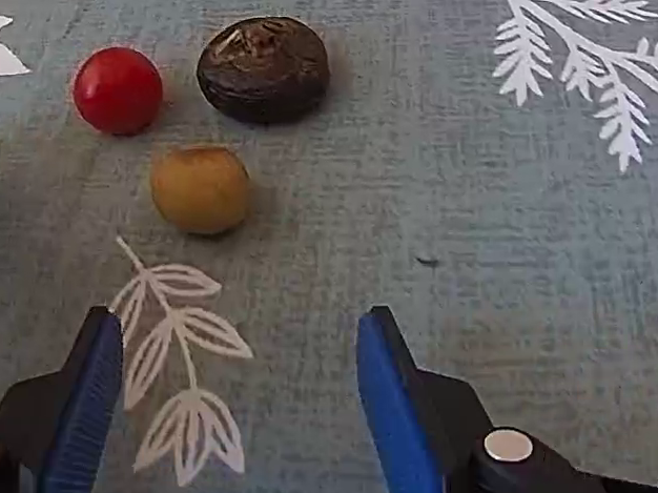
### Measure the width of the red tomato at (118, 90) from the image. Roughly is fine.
Something like 3 cm.

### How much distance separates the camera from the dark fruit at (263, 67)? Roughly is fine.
Somewhere near 20 cm.

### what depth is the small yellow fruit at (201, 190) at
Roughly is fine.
Close to 17 cm.

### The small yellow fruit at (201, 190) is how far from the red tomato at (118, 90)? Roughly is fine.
5 cm

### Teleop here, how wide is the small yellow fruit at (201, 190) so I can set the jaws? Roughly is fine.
Maybe 3 cm.

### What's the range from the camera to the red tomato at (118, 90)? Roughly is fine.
The camera is 20 cm from the red tomato at (118, 90).

